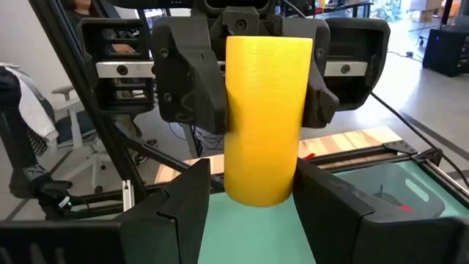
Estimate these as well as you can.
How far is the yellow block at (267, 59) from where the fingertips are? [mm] 55 mm
